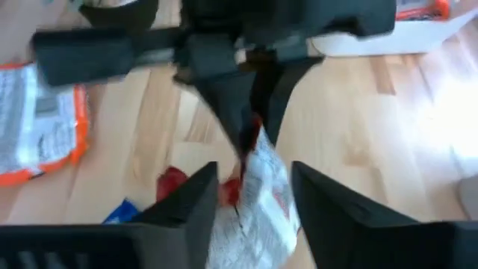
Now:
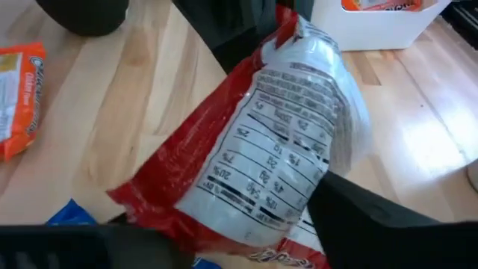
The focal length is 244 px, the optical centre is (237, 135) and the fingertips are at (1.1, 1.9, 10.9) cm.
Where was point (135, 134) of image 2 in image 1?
[169, 139]
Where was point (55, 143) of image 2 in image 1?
[106, 145]
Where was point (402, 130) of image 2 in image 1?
[406, 142]
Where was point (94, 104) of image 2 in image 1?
[133, 109]
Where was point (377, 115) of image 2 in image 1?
[386, 126]
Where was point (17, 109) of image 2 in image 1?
[76, 121]
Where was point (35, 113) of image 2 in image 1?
[89, 122]
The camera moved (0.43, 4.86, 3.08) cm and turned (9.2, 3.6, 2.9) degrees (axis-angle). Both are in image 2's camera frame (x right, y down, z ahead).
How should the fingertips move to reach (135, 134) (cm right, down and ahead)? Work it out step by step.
In image 1: (169, 139)
Lens distortion: small
Corrected for the turn = (169, 139) rotated by (-9.2, -3.6, -2.9) degrees = (152, 183)
Shift in y = 183 - 134 = 49 px
Pixels from centre = 183 - 135 = 48 px
Depth = (focal length · move down - pixels from centre · move ahead) / shift = (244 · 4.86 - 48 · 3.08) / 49 = (1185.84 - 147.84) / 49 = 1038 / 49 = 21.2 cm
Right of the camera = (x - centre x) · depth / focal length = (135 - 237) · 21.2 / 244 = -8.9 cm
Down from the camera = (y - centre y) · depth / focal length = (134 - 135) · 21.2 / 244 = -0.1 cm
From the fingertips = (right, down, depth) - fingertips = (-8.9, -0.1, 21.2) - (1.1, 1.9, 10.9) = (-10.0, -2.0, 10.3) cm
Between the fingers? no
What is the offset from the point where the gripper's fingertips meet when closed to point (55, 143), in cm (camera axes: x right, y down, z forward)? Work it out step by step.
In image 1: (106, 145)
Lens distortion: small
Corrected for the turn = (106, 145) rotated by (-9.2, -3.6, -2.9) degrees = (84, 193)
Shift in y = 193 - 143 = 50 px
Pixels from centre = 193 - 135 = 58 px
Depth = (focal length · move down - pixels from centre · move ahead) / shift = (244 · 4.86 - 58 · 3.08) / 50 = (1185.84 - 178.64) / 50 = 1007.2 / 50 = 20.1 cm
Right of the camera ≈ -15.2 cm
Down from the camera ≈ 0.7 cm
From the fingertips = (right, down, depth) - fingertips = (-15.2, 0.7, 20.1) - (1.1, 1.9, 10.9) = (-16.3, -1.2, 9.2) cm
Between the fingers? no
